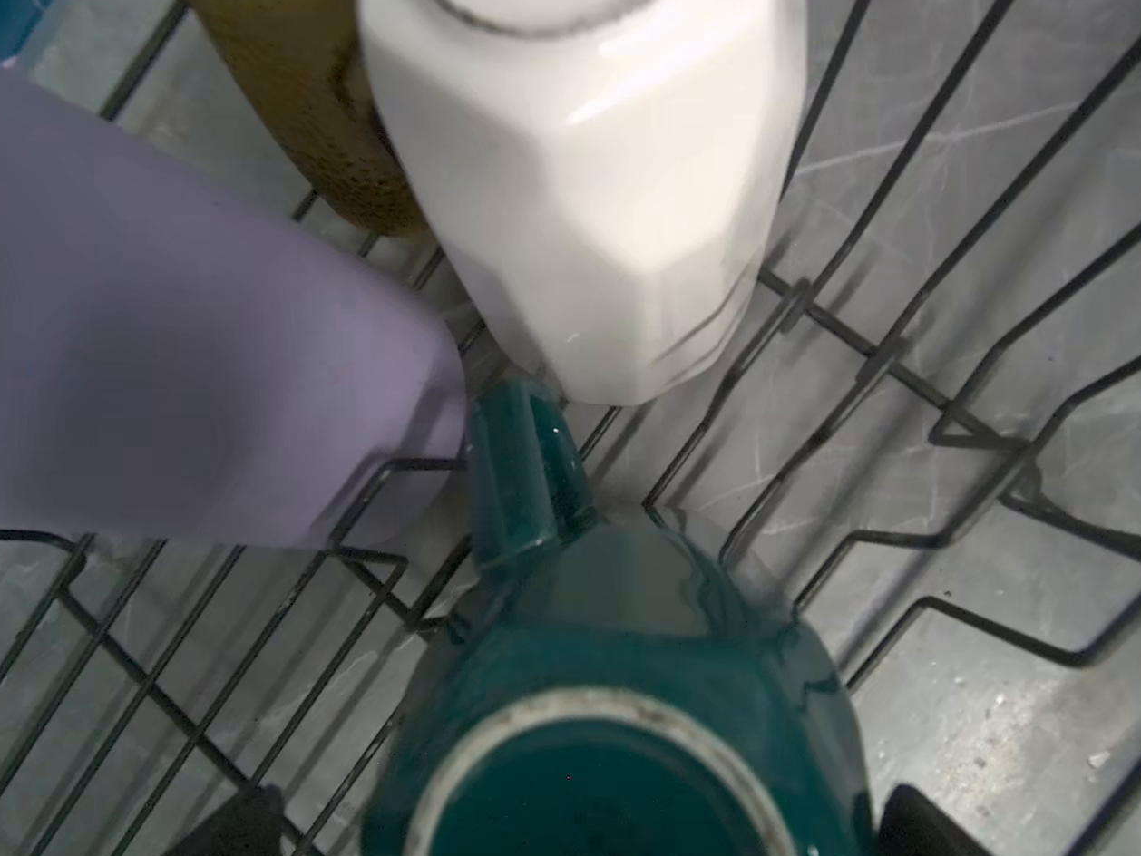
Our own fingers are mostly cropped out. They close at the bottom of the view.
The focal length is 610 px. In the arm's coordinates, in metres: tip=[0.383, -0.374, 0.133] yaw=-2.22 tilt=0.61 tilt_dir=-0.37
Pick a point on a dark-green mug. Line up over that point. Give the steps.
Dark-green mug: at (622, 678)
Going straight down, the gripper lands at: (576, 827)
Offset right in the image ≈ 0.011 m
Offset up in the image ≈ 0.026 m
Image right, in the arm's axes = (cos(yaw), sin(yaw)) = (cos(-2.22), sin(-2.22)) = (-0.605, -0.797)
Image up, in the arm's axes = (-sin(yaw), cos(yaw)) = (0.797, -0.605)
Move = offset right × image right + offset up × image up = 0.011 × (-0.605, -0.797) + 0.026 × (0.797, -0.605) = (0.014, -0.024) m
Target = tip + move = (0.383, -0.374) + (0.014, -0.024) = (0.397, -0.398) m
Length of the move = √(0.014² + (-0.024)²) = 0.028 m
Already lined up (within 0.02 m)? 0.028 ≥ 0.02, so no
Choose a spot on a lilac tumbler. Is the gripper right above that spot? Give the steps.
Lilac tumbler: at (75, 302)
Going straight down, the gripper lands at: (576, 827)
Offset right in the image ≈ -0.062 m
Offset up in the image ≈ 0.071 m
Image right, in the arm's axes = (cos(yaw), sin(yaw)) = (cos(-2.22), sin(-2.22)) = (-0.605, -0.797)
Image up, in the arm's axes = (-sin(yaw), cos(yaw)) = (0.797, -0.605)
Move = offset right × image right + offset up × image up = -0.062 × (-0.605, -0.797) + 0.071 × (0.797, -0.605) = (0.094, 0.006) m
Target = tip + move = (0.383, -0.374) + (0.094, 0.006) = (0.477, -0.368) m
Length of the move = √(0.094² + 0.006²) = 0.094 m
Lined up (within 0.02 m)? 0.094 ≥ 0.02, so no
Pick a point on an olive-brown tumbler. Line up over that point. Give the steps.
Olive-brown tumbler: at (302, 84)
Going straight down, the gripper lands at: (576, 827)
Offset right in the image ≈ -0.068 m
Offset up in the image ≈ 0.141 m
Image right, in the arm's axes = (cos(yaw), sin(yaw)) = (cos(-2.22), sin(-2.22)) = (-0.605, -0.797)
Image up, in the arm's axes = (-sin(yaw), cos(yaw)) = (0.797, -0.605)
Move = offset right × image right + offset up × image up = -0.068 × (-0.605, -0.797) + 0.141 × (0.797, -0.605) = (0.154, -0.031) m
Target = tip + move = (0.383, -0.374) + (0.154, -0.031) = (0.537, -0.405) m
Length of the move = √(0.154² + (-0.031)²) = 0.157 m
Already lined up (within 0.02 m)? 0.157 ≥ 0.02, so no
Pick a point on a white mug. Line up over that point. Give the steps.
White mug: at (595, 161)
Going straight down, the gripper lands at: (576, 827)
Offset right in the image ≈ 0.006 m
Offset up in the image ≈ 0.089 m
Image right, in the arm's axes = (cos(yaw), sin(yaw)) = (cos(-2.22), sin(-2.22)) = (-0.605, -0.797)
Image up, in the arm's axes = (-sin(yaw), cos(yaw)) = (0.797, -0.605)
Move = offset right × image right + offset up × image up = 0.006 × (-0.605, -0.797) + 0.089 × (0.797, -0.605) = (0.067, -0.059) m
Target = tip + move = (0.383, -0.374) + (0.067, -0.059) = (0.450, -0.433) m
Length of the move = √(0.067² + (-0.059)²) = 0.089 m
Already lined up (within 0.02 m)? 0.089 ≥ 0.02, so no
